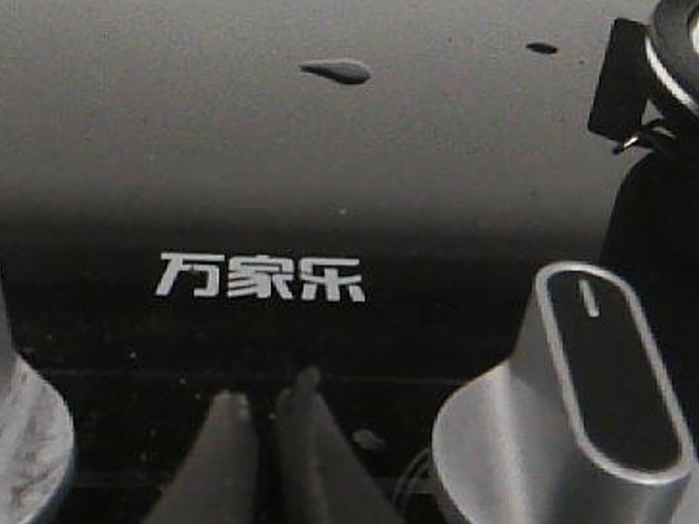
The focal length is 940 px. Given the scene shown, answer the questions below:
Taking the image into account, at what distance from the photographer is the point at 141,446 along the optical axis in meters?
0.174

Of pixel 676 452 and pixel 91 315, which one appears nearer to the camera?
pixel 676 452

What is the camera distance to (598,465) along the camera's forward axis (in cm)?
12.6

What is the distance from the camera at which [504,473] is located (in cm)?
14.6

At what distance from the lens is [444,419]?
0.517ft

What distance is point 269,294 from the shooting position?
21.2 centimetres

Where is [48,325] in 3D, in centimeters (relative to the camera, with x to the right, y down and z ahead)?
(-6.3, 1.3, 19.7)

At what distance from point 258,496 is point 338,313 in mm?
117

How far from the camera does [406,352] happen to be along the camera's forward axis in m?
0.202

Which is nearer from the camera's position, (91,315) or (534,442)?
(534,442)

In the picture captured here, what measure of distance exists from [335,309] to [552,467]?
0.083 meters

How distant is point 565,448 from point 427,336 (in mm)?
77

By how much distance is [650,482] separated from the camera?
12.4 centimetres

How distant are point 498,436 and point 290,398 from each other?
2.03 inches

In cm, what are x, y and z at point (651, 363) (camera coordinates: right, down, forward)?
(4.3, 1.4, 14.1)

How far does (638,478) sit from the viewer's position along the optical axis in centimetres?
12.4

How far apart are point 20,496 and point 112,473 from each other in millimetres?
35

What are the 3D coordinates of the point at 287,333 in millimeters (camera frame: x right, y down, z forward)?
(-13, 15, 202)

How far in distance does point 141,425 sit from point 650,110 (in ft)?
0.650

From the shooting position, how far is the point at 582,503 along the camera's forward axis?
0.130 m
